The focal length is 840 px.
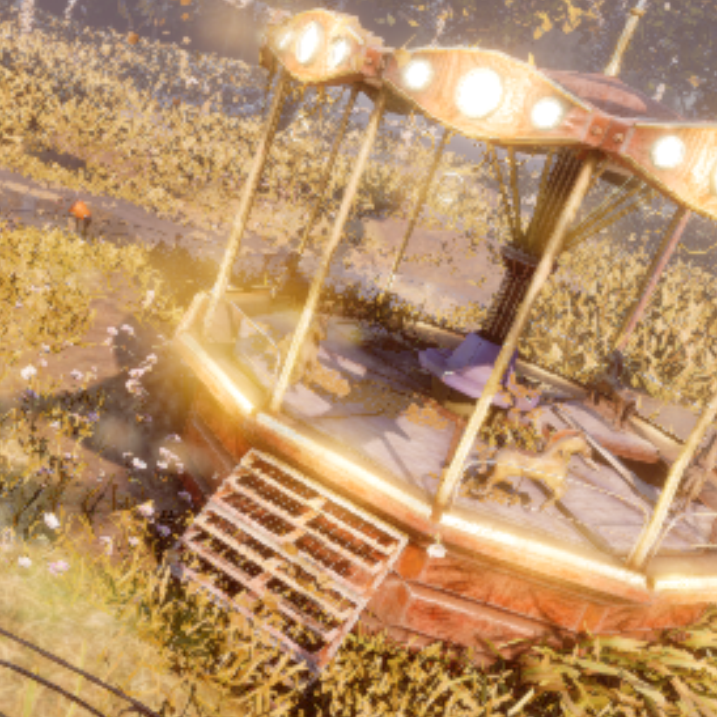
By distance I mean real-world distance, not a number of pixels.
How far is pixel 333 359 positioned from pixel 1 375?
4.38m

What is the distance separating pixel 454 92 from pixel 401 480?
368 centimetres

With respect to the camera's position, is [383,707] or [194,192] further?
[194,192]

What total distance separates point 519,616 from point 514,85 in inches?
196

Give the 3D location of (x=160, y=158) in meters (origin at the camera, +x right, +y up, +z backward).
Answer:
(-7.37, 7.30, -30.07)

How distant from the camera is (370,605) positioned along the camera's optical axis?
8.44 meters

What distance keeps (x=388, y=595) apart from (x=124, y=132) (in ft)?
85.1

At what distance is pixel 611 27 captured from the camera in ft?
193

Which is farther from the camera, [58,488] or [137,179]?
[137,179]

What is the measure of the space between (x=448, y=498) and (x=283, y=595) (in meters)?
1.87

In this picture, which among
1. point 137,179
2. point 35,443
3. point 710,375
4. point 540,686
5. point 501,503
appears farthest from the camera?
point 137,179

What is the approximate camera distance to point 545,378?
47.3 feet

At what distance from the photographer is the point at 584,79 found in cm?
956

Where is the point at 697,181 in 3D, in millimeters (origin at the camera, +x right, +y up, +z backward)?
(2505, 1330, -6807)

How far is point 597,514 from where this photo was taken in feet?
31.3

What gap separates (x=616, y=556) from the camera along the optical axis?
28.6 feet

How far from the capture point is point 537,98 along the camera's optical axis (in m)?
6.82

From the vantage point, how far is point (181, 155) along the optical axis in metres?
29.5

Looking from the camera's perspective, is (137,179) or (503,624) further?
(137,179)

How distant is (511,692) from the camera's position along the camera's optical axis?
26.6 feet

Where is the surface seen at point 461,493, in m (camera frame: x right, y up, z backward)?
(0.97, -1.36, -8.57)

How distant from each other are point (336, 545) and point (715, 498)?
5973 millimetres

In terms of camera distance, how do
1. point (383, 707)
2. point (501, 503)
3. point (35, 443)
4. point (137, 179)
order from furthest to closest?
point (137, 179) → point (35, 443) → point (501, 503) → point (383, 707)
